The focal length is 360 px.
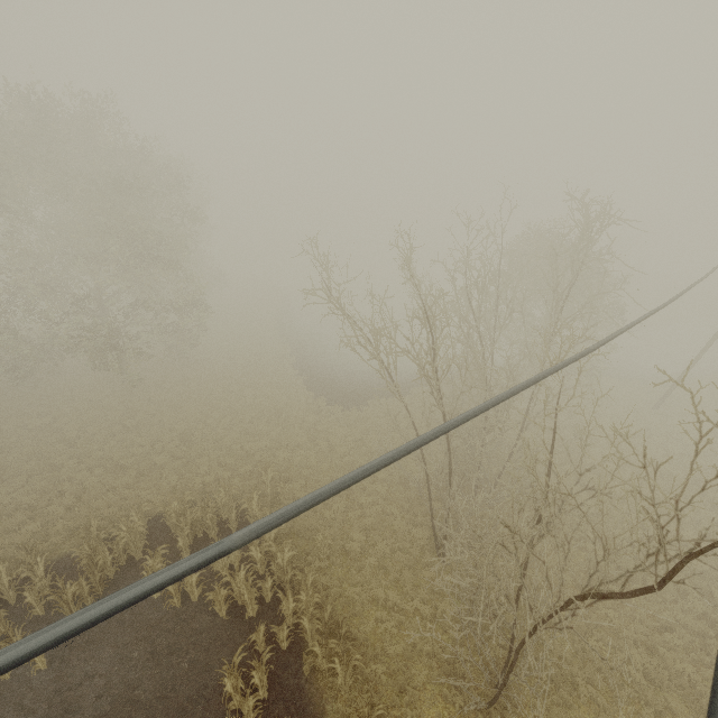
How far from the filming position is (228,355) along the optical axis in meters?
32.2

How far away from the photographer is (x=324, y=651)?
994cm

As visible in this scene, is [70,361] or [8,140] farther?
[70,361]

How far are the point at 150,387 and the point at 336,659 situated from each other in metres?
23.5

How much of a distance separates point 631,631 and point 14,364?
34627mm

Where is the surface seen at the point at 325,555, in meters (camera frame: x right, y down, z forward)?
(-1.25, 7.41, 13.51)

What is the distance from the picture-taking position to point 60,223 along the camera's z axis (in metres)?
25.3

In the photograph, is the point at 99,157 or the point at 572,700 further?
the point at 99,157

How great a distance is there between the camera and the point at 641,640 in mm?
11023

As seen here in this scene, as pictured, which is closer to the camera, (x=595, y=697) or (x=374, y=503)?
(x=595, y=697)

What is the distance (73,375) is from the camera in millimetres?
27641

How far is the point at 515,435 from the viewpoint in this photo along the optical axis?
20828 millimetres

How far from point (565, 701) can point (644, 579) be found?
19.1ft

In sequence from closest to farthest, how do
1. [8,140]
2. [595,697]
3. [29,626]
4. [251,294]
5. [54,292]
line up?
[595,697] → [29,626] → [8,140] → [54,292] → [251,294]

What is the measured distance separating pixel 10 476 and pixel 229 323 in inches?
1007

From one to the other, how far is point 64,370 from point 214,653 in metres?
26.9

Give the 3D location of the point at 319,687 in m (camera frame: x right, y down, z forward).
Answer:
(-1.10, 9.09, 9.95)

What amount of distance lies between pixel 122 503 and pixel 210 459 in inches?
157

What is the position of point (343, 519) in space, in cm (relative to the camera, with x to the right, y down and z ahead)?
(-64, 679, 1514)

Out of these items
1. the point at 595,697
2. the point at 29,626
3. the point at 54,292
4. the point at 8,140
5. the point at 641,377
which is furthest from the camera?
the point at 641,377

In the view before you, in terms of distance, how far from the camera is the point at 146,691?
9.85m
